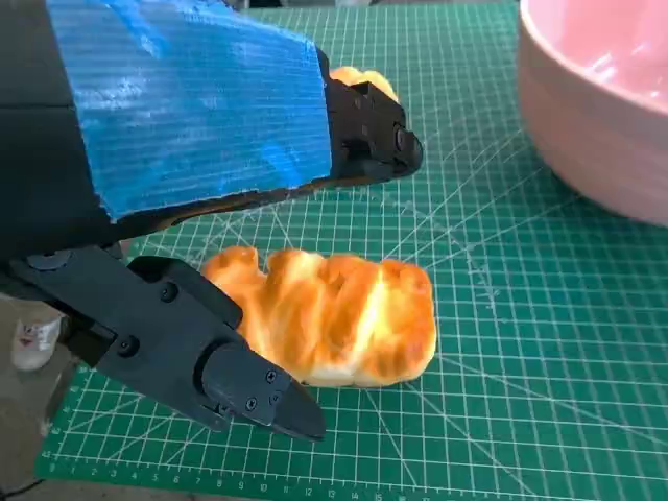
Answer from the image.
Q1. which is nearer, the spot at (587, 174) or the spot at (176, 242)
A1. the spot at (587, 174)

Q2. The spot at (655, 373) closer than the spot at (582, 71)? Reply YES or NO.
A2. NO

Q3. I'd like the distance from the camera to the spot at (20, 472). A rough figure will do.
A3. 18 cm

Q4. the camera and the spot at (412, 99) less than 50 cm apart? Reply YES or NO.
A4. YES

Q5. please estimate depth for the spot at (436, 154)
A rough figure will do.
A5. 28 cm

